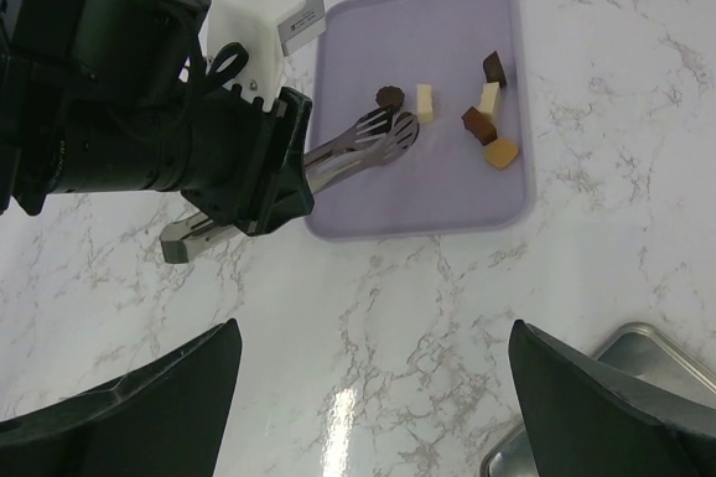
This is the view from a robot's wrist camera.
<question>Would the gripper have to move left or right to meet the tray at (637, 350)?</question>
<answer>Looks like right.</answer>
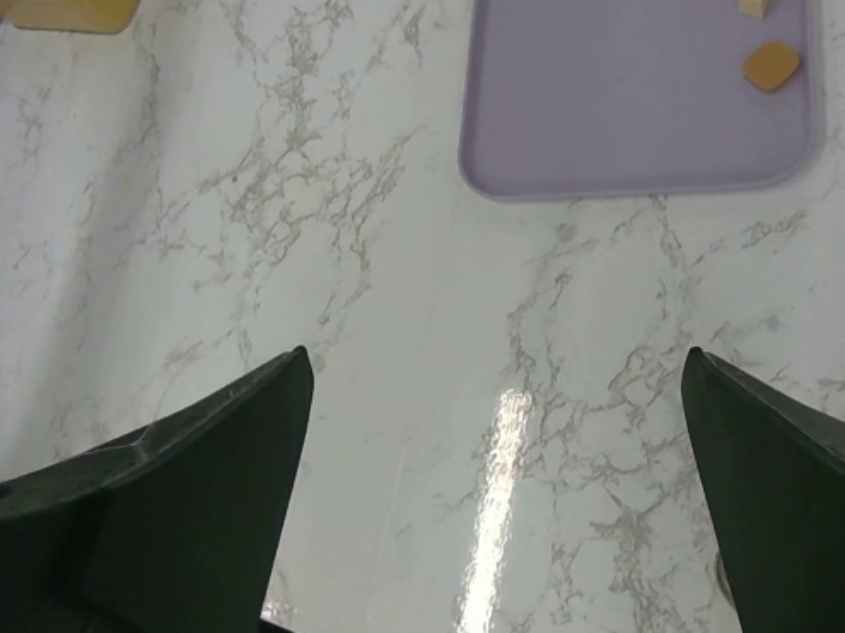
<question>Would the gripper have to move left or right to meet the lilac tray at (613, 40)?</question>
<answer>Looks like right.</answer>
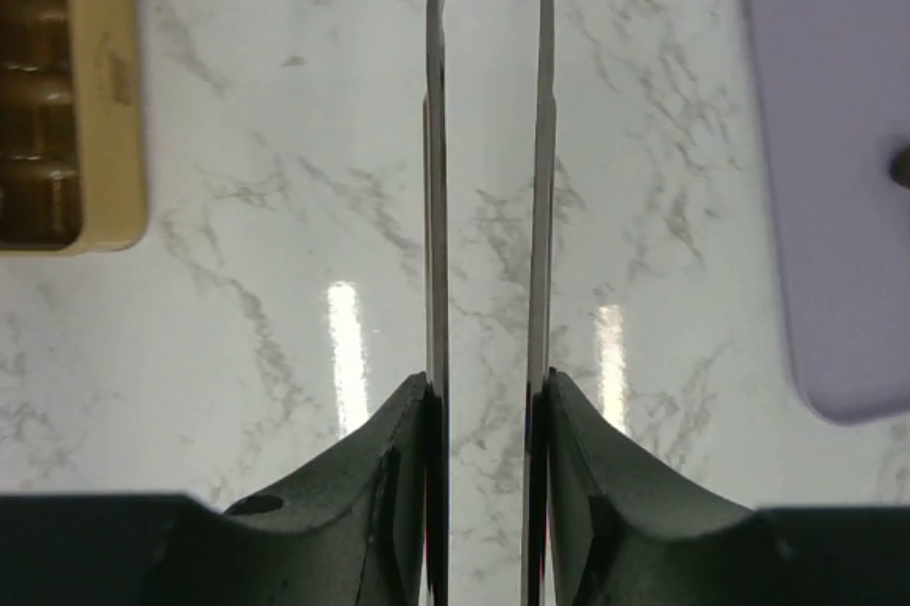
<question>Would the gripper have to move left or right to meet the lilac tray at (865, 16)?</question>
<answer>Looks like right.</answer>
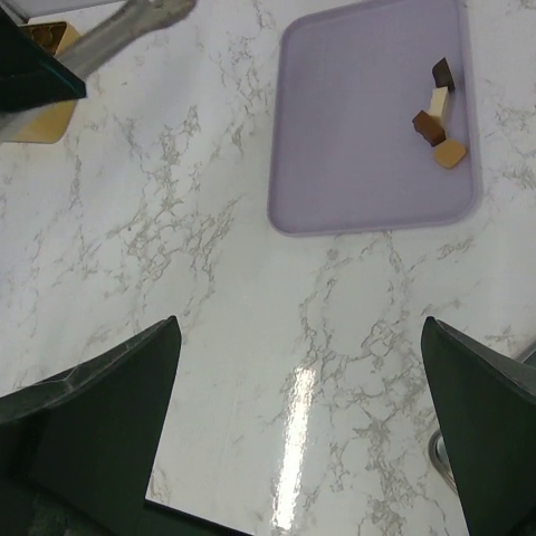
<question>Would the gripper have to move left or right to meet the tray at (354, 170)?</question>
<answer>Looks like right.</answer>
